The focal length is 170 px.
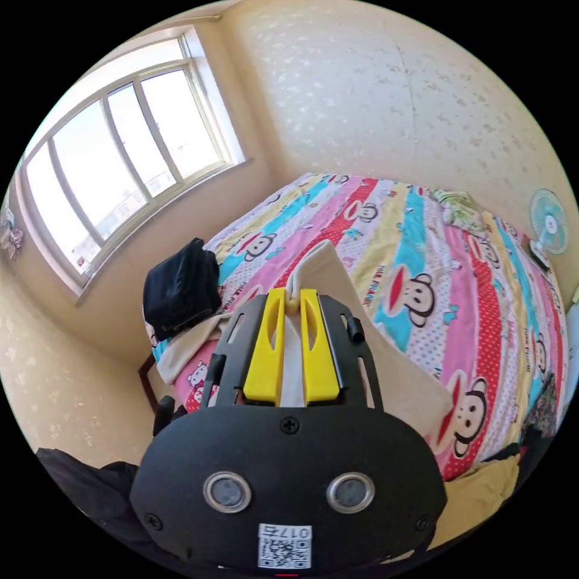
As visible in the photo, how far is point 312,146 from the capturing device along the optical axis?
1.013 m

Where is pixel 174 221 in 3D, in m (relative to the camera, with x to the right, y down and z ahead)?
(-0.812, -0.525, 0.974)

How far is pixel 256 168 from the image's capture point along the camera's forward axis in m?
1.244

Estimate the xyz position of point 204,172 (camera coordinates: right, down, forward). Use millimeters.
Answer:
(-711, -1032, 1106)

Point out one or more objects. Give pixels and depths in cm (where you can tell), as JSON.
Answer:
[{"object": "window", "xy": [120, 163]}, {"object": "bed", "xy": [482, 301]}, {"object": "black bag", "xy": [181, 286], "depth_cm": 44.4}]

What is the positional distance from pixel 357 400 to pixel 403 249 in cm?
62.2

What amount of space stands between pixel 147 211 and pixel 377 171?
1.666 m

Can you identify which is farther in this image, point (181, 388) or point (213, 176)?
point (213, 176)

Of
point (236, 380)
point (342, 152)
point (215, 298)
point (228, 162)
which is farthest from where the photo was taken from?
point (228, 162)

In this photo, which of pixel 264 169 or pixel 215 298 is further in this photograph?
pixel 264 169

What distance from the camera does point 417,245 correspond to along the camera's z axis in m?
0.505

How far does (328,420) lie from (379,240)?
0.652 metres

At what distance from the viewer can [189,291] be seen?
46.3 cm

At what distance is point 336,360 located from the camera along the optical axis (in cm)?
7.1

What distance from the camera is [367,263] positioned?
0.505 meters

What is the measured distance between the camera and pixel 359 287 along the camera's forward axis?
0.464 meters

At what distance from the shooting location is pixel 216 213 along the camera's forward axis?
1175 millimetres

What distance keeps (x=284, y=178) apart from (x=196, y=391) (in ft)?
5.674
